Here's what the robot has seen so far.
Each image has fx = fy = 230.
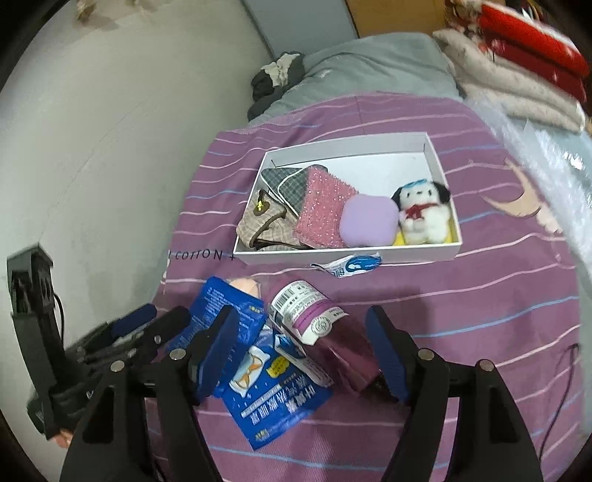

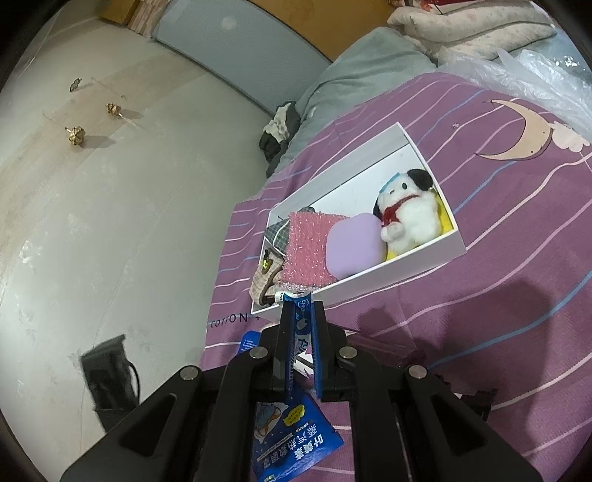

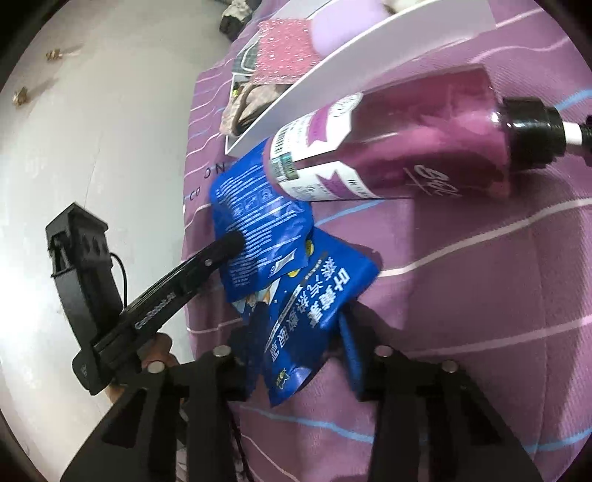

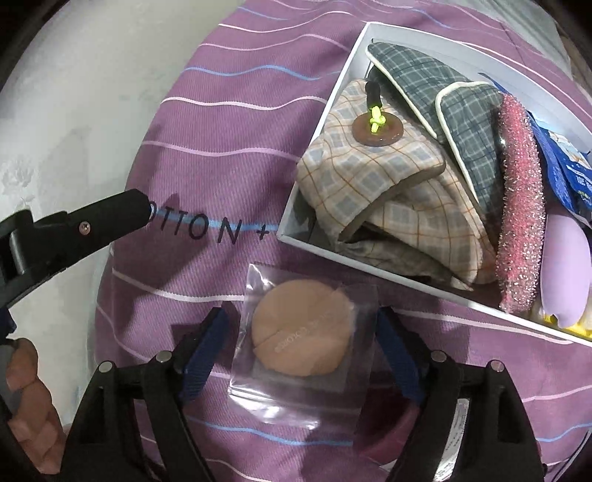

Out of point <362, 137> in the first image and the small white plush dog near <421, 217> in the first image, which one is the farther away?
point <362, 137> in the first image
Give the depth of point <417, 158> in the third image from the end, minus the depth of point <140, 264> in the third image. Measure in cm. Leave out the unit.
-14.1
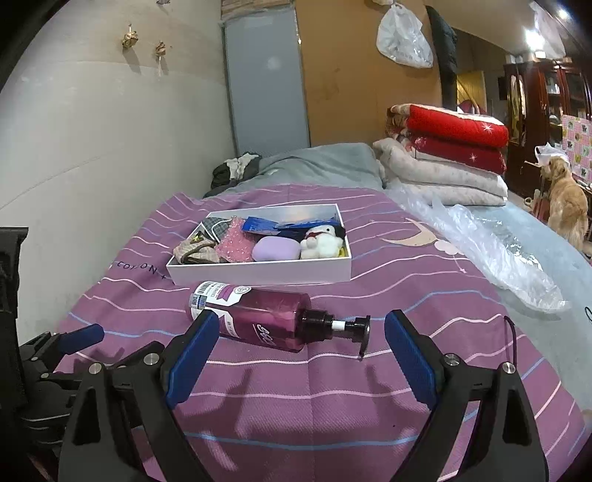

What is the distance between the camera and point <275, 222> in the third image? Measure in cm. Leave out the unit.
16.2
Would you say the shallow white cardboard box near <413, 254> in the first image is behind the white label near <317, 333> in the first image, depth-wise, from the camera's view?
Yes.
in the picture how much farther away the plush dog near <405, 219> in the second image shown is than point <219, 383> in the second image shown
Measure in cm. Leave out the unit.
9.8
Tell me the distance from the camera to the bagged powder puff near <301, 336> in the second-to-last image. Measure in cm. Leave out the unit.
10.0
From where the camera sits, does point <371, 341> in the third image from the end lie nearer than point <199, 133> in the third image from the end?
Yes.
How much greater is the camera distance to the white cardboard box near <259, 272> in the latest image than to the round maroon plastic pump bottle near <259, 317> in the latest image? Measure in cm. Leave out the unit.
9.3
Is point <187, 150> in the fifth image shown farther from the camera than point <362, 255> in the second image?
Yes.
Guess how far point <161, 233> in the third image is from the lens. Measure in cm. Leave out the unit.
42.2
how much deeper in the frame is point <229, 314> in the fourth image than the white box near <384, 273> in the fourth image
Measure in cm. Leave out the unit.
2.6
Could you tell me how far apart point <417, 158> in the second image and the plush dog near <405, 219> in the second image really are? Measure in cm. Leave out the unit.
13.8
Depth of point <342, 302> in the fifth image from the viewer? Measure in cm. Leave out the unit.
25.2
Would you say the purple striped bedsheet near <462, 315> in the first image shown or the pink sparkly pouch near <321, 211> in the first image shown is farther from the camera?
pink sparkly pouch
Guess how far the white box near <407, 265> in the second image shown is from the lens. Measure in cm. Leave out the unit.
17.3
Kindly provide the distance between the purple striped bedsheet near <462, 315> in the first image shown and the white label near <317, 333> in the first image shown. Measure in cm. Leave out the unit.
14.5
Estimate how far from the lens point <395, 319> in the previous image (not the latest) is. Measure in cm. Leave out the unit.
9.3
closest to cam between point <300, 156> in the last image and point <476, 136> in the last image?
point <476, 136> in the last image
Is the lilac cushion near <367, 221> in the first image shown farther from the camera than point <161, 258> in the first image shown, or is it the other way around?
point <161, 258> in the first image shown
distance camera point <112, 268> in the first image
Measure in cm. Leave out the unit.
35.0
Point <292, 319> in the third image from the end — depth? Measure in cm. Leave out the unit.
13.2
